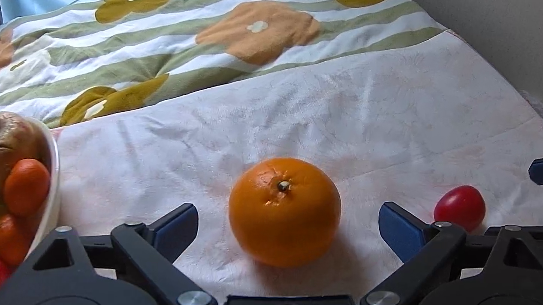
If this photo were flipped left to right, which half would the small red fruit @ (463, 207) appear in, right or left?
left
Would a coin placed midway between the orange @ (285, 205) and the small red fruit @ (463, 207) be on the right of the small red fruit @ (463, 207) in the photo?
no
